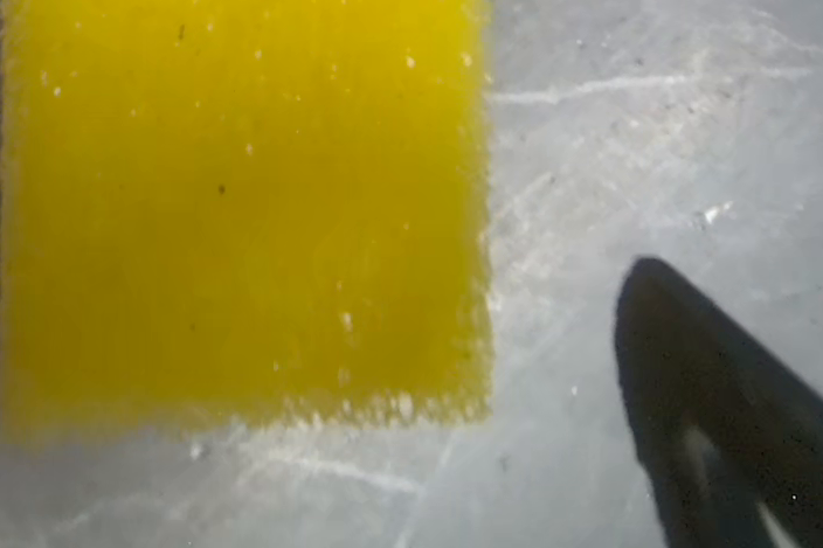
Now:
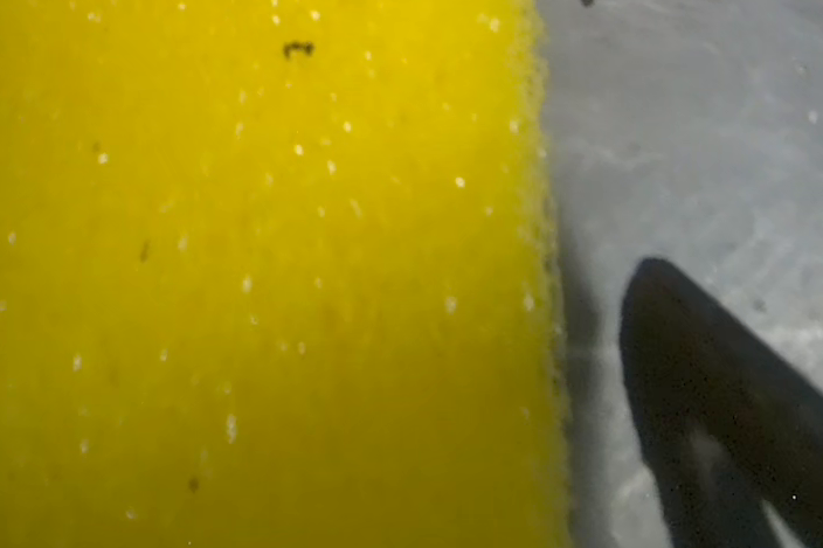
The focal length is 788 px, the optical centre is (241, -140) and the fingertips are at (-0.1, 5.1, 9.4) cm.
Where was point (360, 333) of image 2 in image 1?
[343, 85]
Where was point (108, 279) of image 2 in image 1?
[153, 53]
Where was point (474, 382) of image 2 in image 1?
[427, 116]
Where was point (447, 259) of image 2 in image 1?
[408, 32]
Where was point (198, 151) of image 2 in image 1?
out of view
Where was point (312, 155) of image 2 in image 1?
out of view
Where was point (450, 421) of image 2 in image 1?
[407, 141]
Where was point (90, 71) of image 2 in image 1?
out of view
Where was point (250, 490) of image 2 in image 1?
[265, 191]
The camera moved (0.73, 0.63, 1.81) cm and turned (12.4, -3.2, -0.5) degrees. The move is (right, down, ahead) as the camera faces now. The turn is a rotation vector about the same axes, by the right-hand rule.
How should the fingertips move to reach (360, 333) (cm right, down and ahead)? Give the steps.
Same point in image 1: (343, 85)
Lens distortion: small, but non-square pixels can throw off triangulation
Estimated depth ≈ 8.2 cm
Right of the camera ≈ 1.2 cm
Down from the camera ≈ 4.6 cm
From the fingertips = (right, down, depth) − fingertips = (1.2, 4.6, 8.2) − (-0.1, 5.1, 9.4) = (1.3, -0.5, -1.2) cm
Would closing now pinch that exact spot? maybe
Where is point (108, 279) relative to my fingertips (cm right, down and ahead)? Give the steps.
Same point in image 1: (153, 53)
Lens distortion: small
Corrected for the turn = (153, 53) rotated by (-12.4, 3.2, 0.5) degrees = (190, 245)
Shift in x = 190 − 108 = 82 px
Pixels from centre = 190 − 241 = -51 px
Depth = (focal length × move right − pixels from centre × move ahead) / shift = (788 × 0.73 − (-51) × 1.81) / 82 = (575.24 − (-92.31)) / 82 = 667.55 / 82 = 8.1 cm
Right of the camera ≈ -1.4 cm
Down from the camera ≈ 4.1 cm
From the fingertips = (right, down, depth) − fingertips = (-1.4, 4.1, 8.1) − (-0.1, 5.1, 9.4) = (-1.3, -1.0, -1.3) cm
Would closing now pinch that exact spot? maybe
